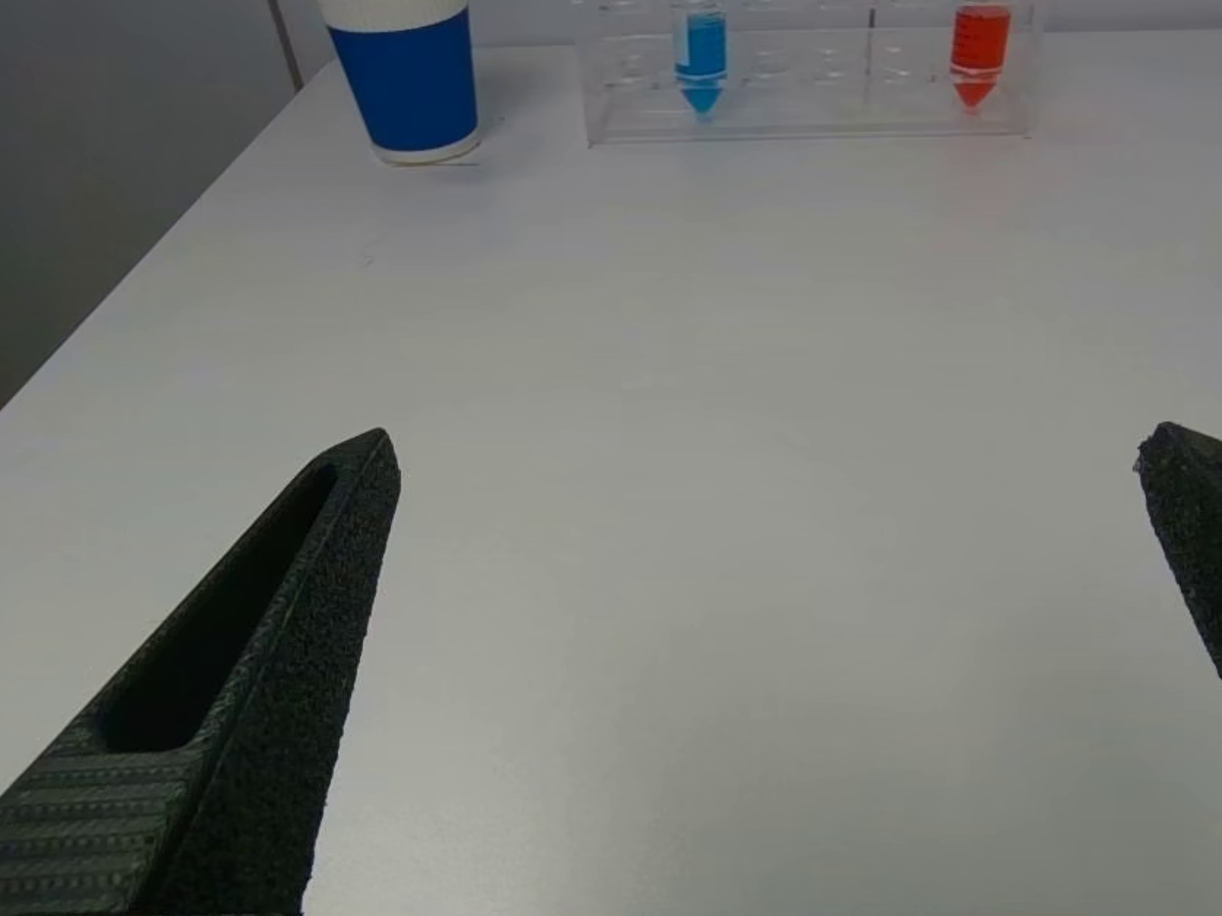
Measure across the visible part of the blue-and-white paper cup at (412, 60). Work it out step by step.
Actual span ≈ 6.7 cm
Opposite edges: (339, 66), (474, 56)
Apparent span = √((474 − 339)² + (66 − 56)²) = 135 px
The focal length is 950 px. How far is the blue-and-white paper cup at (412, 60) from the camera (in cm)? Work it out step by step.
Distance = focal length × actual span / apparent span = 950 × 6.7 / 135 = 47.1 cm
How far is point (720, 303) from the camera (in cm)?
38.8
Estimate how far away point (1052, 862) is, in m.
0.21
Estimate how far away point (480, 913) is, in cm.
20.9
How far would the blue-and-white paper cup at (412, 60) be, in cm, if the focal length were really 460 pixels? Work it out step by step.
Distance = focal length × actual span / apparent span = 460 × 6.7 / 135 = 22.8 cm
